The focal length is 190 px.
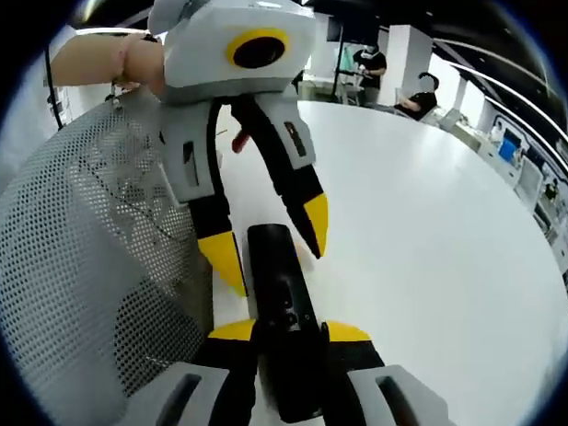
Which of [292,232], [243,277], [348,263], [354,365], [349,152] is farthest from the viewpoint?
[349,152]

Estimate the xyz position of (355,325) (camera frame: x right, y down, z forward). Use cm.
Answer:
(5.3, 8.1, 11.9)

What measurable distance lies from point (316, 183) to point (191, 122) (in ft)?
0.305

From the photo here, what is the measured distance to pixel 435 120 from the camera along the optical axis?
1.770 metres

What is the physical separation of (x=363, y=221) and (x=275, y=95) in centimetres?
15.0

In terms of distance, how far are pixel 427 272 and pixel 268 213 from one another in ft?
0.576

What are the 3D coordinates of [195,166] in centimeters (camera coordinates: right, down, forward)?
(-5.2, -2.8, 10.4)

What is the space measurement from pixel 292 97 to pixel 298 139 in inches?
1.33

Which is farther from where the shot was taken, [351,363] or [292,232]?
[292,232]

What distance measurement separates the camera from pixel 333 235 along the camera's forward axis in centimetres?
18.1

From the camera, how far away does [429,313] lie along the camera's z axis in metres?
0.118

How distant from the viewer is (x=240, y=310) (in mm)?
126

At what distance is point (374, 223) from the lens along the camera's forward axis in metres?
0.196

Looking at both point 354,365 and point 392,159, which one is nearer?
point 354,365

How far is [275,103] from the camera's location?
0.398ft

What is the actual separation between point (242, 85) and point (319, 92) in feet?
7.920

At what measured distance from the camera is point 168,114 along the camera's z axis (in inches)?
3.60

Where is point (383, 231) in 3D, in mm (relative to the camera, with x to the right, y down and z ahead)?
(105, 18, 187)

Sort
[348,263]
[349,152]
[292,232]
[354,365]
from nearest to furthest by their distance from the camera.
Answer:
[354,365] < [348,263] < [292,232] < [349,152]

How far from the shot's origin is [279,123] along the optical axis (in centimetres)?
12.3

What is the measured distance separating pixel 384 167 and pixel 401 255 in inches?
7.09

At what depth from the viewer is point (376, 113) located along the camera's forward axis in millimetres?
636

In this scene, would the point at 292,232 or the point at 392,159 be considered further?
the point at 392,159
